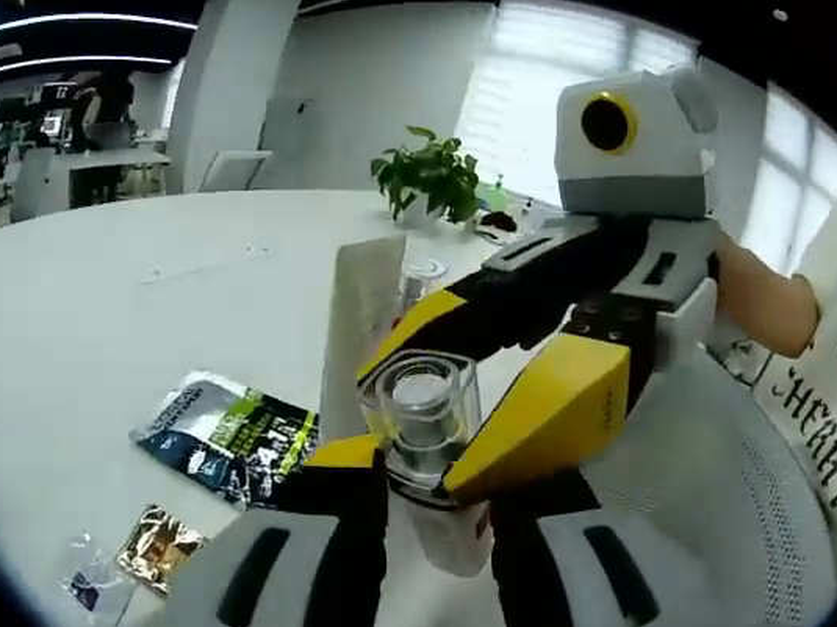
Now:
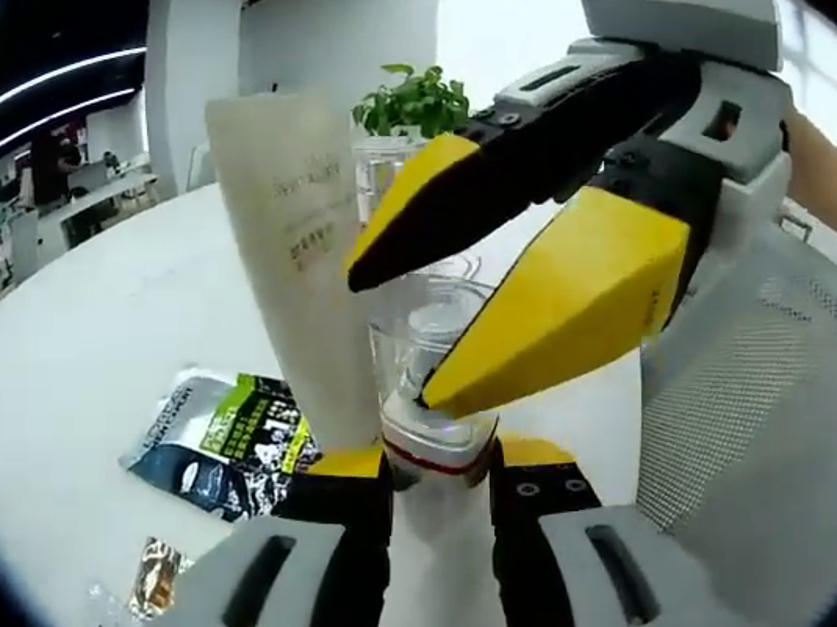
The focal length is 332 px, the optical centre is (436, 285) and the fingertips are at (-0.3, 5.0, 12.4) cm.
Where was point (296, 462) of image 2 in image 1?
[292, 465]
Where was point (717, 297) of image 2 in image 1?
[653, 398]
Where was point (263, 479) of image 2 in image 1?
[262, 474]
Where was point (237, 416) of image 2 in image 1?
[243, 422]
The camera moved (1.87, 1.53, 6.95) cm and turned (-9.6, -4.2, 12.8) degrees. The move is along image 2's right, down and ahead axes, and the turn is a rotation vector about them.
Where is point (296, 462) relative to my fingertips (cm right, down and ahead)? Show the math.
Same point in image 1: (292, 465)
Lens distortion: large, but it has little effect on this depth
Corrected for the turn = (292, 465) rotated by (9.6, 4.2, -12.8) degrees = (362, 417)
Parallax in x = 362 − 296 = 66 px
Pixels from centre = 362 − 436 = -74 px
Depth = (focal length × move right − pixels from centre × move ahead) ÷ parallax = (332 × 1.87 − (-74) × 6.95) ÷ 66 = (620.84 − (-514.3)) ÷ 66 = 1135.14 ÷ 66 = 17.2 cm
Right of the camera ≈ -8.6 cm
Down from the camera ≈ 11.0 cm
From the fingertips = (right, down, depth) − fingertips = (-8.6, 11.0, 17.2) − (-0.3, 5.0, 12.4) = (-8.3, 6.0, 4.8) cm
If I closed now, would that point be between the fingertips? no
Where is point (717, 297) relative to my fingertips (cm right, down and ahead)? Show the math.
Same point in image 1: (653, 398)
Lens distortion: too large to triangulate
Depth ≈ 19.6 cm
Right of the camera ≈ 22.8 cm
Down from the camera ≈ 1.0 cm
From the fingertips = (right, down, depth) − fingertips = (22.8, 1.0, 19.6) − (-0.3, 5.0, 12.4) = (23.1, -4.0, 7.2) cm
If I closed now, would that point be between the fingertips? no
